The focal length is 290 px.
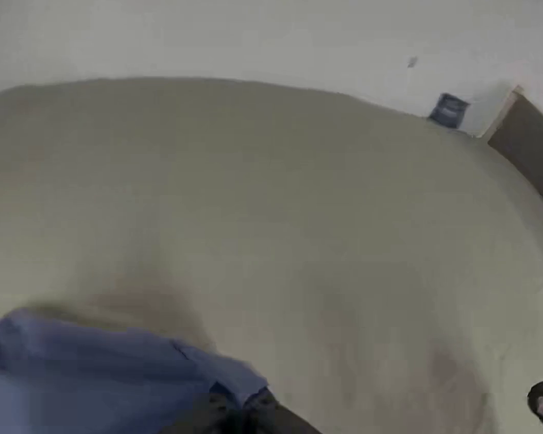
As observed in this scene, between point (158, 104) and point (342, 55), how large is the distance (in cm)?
60.1

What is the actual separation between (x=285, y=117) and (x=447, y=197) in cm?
43.8

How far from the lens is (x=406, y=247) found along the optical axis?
1.574 feet

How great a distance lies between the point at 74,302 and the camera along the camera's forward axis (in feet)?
0.917

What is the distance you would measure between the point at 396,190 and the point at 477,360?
1.211ft

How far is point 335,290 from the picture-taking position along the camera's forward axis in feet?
1.255

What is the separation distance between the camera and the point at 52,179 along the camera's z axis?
398 millimetres

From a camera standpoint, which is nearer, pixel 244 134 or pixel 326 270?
pixel 326 270

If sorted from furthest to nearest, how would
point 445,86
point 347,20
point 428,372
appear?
point 445,86 > point 347,20 > point 428,372

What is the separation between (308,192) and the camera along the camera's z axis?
0.508m

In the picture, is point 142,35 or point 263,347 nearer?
point 263,347

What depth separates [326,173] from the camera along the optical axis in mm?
562

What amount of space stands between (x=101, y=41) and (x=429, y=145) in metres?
1.021

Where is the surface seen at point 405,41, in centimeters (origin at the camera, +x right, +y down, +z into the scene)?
(46.5, -61.7, 84.3)

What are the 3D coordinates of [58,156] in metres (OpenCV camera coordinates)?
(-0.384, -0.127, 0.439)

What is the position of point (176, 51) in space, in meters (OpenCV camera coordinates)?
(-0.261, -0.494, 0.748)

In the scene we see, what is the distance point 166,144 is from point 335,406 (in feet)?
1.655

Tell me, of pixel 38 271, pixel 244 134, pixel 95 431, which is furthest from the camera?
pixel 244 134

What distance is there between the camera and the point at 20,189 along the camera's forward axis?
36.8 cm

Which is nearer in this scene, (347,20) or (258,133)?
(258,133)

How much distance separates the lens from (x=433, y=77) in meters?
0.961

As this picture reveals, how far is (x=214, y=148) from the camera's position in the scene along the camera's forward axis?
0.539 meters

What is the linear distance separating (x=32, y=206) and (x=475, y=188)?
104.0 centimetres
